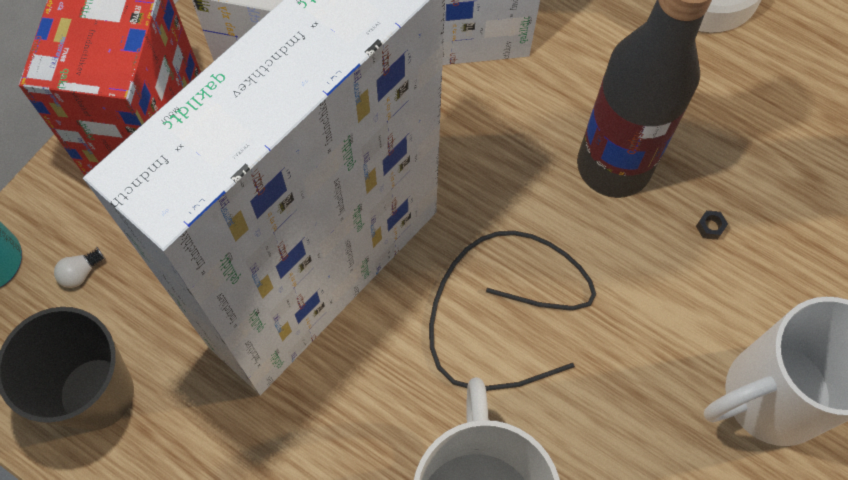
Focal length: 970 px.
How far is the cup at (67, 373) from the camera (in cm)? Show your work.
Physical size: about 7.7 cm
Endpoints: (67, 307), (67, 426)
Size in the image = 426 - 307 = 119 px
Depth = focal length * physical size / size in the image = 970 * 7.7 / 119 = 62.8 cm
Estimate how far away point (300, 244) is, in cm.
56.0
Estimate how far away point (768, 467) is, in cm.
67.7
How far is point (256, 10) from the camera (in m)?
0.60
